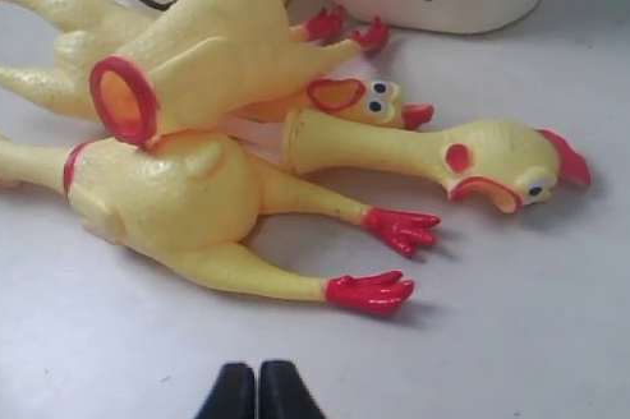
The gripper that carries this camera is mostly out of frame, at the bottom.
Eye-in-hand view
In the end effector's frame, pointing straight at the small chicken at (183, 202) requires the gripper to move down.
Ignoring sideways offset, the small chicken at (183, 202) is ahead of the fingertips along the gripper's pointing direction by 0.220 meters.
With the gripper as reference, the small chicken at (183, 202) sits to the left.
